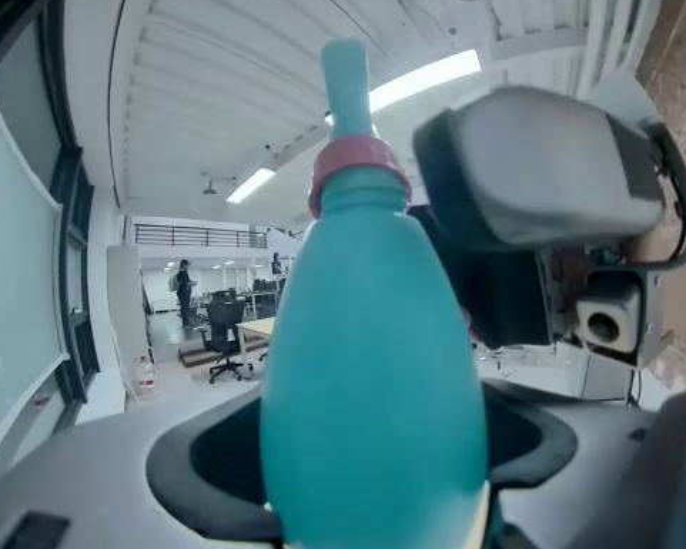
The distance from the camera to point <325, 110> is 1.86 meters.
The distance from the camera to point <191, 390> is 2.32 meters.
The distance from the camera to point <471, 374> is 0.07 meters.
